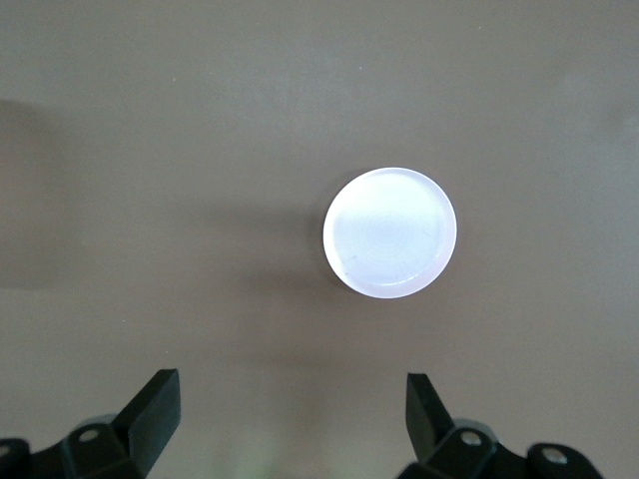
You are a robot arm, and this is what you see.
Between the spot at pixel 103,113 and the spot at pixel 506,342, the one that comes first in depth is the spot at pixel 103,113.
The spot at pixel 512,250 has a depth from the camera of 56 centimeters.
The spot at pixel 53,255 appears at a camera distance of 54 centimeters.
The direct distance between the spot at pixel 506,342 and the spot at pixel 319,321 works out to 29 centimeters.
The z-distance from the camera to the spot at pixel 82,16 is 48 centimeters.
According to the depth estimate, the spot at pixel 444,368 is 60 centimeters from the camera.
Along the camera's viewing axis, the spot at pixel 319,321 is 57 centimeters out.
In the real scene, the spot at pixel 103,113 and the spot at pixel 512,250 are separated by 60 centimeters, point to point.
